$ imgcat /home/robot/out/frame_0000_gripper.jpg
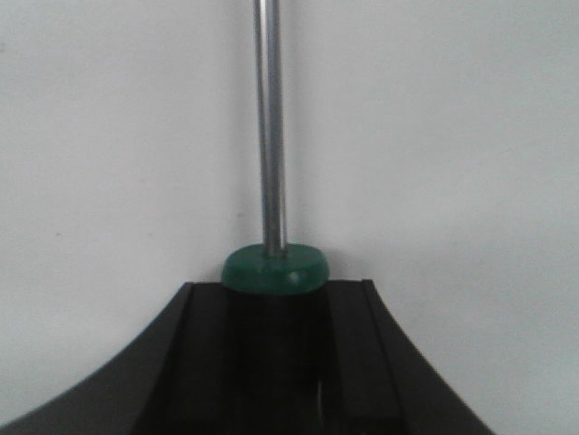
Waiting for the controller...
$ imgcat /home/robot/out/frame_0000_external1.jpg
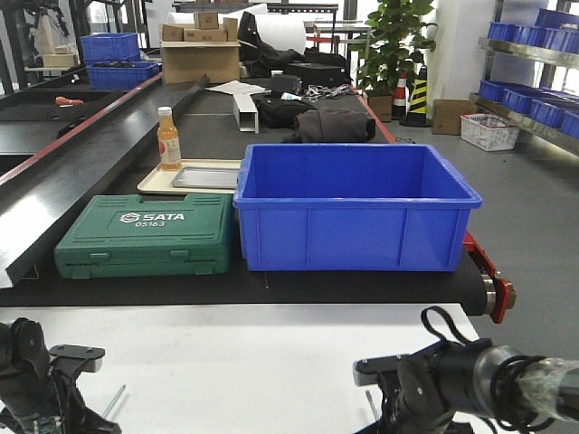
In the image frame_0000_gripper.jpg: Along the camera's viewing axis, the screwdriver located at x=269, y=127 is 107 millimeters out.
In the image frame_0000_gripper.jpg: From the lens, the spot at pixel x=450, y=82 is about 122 millimeters away.
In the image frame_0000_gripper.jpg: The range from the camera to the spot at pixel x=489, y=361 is 138 millimeters.
